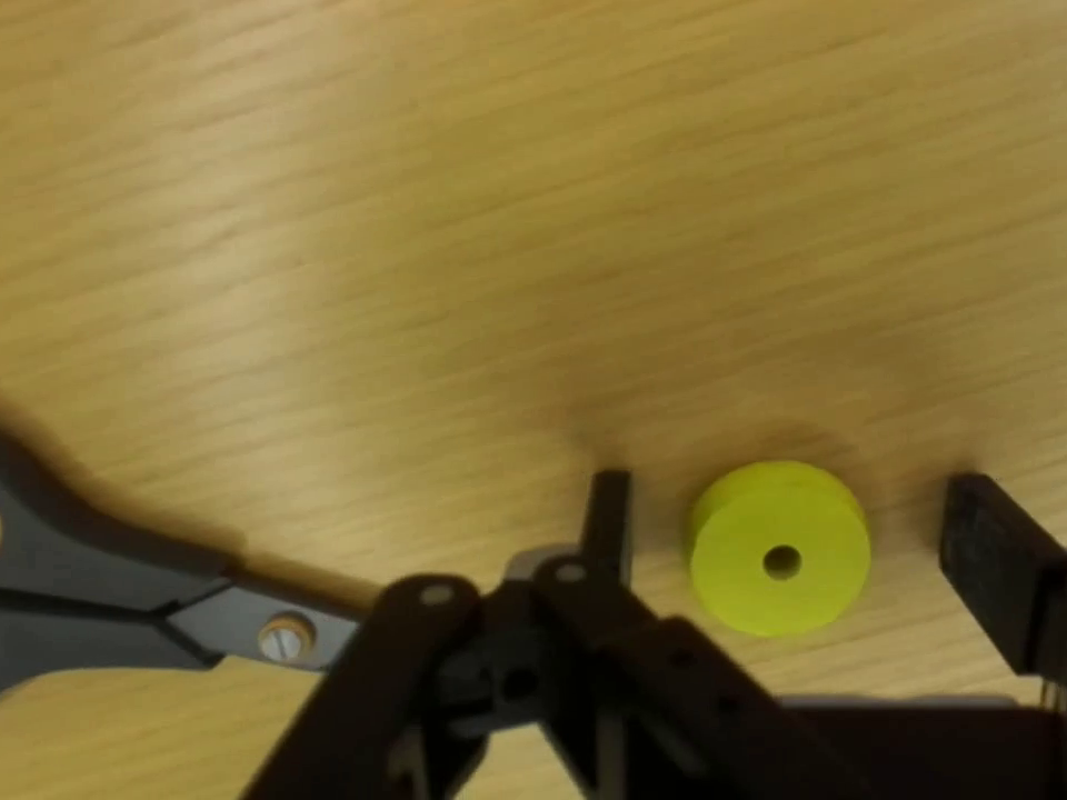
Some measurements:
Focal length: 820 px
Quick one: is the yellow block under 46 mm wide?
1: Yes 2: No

1

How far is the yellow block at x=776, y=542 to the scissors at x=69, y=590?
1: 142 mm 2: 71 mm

1

